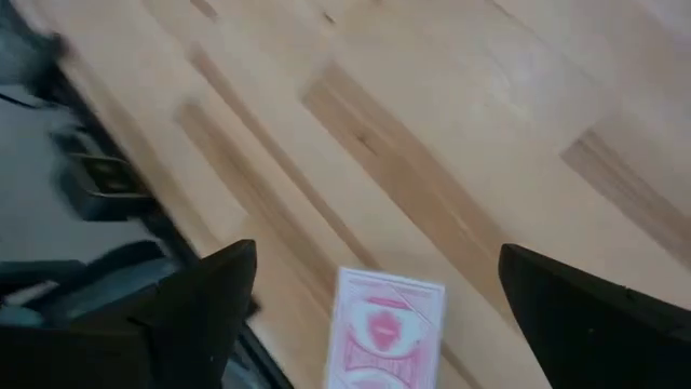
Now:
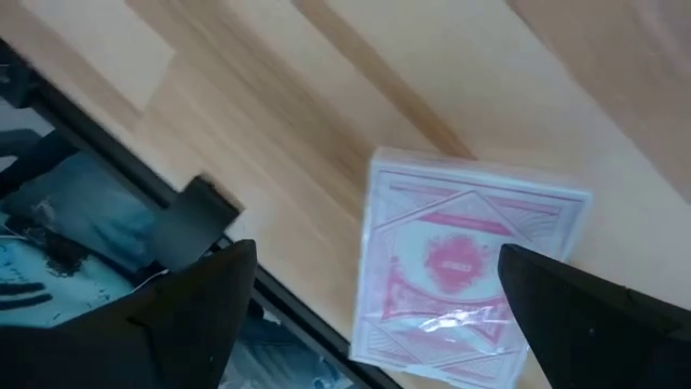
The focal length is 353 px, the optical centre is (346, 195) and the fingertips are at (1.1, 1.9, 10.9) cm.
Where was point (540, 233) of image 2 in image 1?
[424, 309]
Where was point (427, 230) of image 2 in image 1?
[367, 307]
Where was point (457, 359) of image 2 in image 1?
out of view
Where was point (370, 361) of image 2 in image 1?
out of view
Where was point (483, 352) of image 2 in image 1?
out of view
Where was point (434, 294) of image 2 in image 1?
[373, 351]
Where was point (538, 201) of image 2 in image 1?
[420, 290]
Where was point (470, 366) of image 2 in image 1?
out of view
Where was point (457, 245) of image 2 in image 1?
[383, 317]
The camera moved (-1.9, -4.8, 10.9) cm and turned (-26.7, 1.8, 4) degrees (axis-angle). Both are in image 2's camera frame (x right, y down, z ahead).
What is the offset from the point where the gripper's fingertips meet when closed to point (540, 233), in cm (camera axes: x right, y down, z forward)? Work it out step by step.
In image 1: (424, 309)
Lens distortion: small
Without the rotation = (424, 309) rotated by (26.7, -1.8, -4) degrees = (412, 135)
Shift in x = 412 - 540 = -128 px
Pixels from centre = 412 - 346 = 66 px
Depth = (focal length * move right - pixels from centre * move ahead) / shift = (353 * (-1.9) - 66 * 10.9) / (-128) = (-670.7 - 719.4) / (-128) = -1390.1 / (-128) = 10.9 cm
Right of the camera = (x - centre x) * depth / focal length = (540 - 346) * 10.9 / 353 = 6.0 cm
Down from the camera = (y - centre y) * depth / focal length = (233 - 195) * 10.9 / 353 = 1.2 cm
From the fingertips = (right, down, depth) - fingertips = (6.0, 1.2, 10.9) - (1.1, 1.9, 10.9) = (4.9, -0.7, 0.0) cm
If I closed now, would that point be between the fingertips? maybe
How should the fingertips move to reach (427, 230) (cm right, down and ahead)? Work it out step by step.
In image 1: (367, 307)
Lens distortion: small
Without the rotation = (367, 307) rotated by (26.7, -1.8, -4) degrees = (357, 137)
Shift in y = 137 - 230 = -93 px
Pixels from centre = 137 - 195 = -58 px
Depth = (focal length * move down - pixels from centre * move ahead) / shift = (353 * (-4.8) - (-58) * 10.9) / (-93) = (-1694.4 - (-632.2)) / (-93) = -1062.2 / (-93) = 11.4 cm
Right of the camera = (x - centre x) * depth / focal length = (427 - 346) * 11.4 / 353 = 2.6 cm
Down from the camera = (y - centre y) * depth / focal length = (230 - 195) * 11.4 / 353 = 1.1 cm
From the fingertips = (right, down, depth) - fingertips = (2.6, 1.1, 11.4) - (1.1, 1.9, 10.9) = (1.5, -0.8, 0.5) cm
If I closed now, would that point be between the fingertips? maybe
